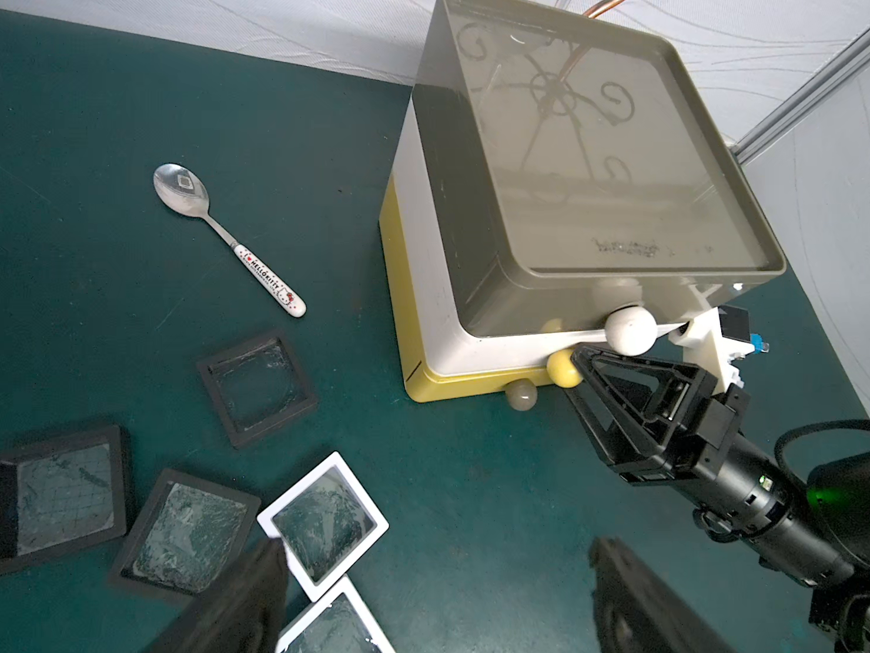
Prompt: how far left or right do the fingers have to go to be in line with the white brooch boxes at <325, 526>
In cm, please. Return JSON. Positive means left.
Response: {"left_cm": 8.8}

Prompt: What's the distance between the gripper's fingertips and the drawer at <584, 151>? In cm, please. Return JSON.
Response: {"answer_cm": 21.8}

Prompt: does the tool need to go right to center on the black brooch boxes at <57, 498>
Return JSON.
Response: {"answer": false}

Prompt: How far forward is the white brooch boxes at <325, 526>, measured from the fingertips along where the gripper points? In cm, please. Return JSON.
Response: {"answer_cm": 14.7}

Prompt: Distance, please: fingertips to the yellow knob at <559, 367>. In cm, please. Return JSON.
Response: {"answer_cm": 21.9}

